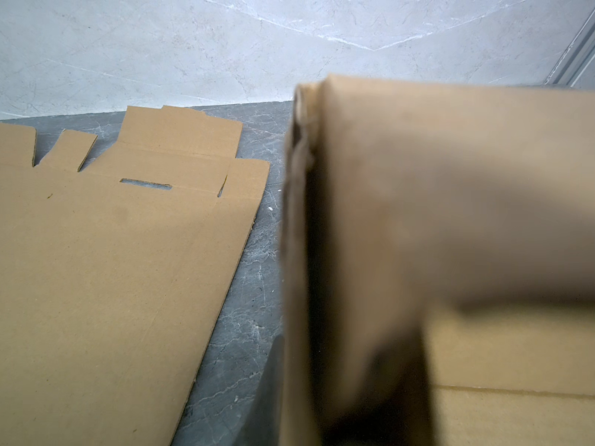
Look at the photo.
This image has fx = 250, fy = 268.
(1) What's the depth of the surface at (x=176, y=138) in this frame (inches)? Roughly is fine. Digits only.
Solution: 12
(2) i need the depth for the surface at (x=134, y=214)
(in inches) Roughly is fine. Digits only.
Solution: 9
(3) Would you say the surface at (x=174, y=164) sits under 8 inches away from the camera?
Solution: No.
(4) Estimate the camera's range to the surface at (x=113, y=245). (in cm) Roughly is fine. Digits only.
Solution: 21
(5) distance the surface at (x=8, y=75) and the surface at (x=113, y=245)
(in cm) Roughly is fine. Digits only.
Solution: 34
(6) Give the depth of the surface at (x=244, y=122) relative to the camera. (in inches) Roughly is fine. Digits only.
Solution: 14
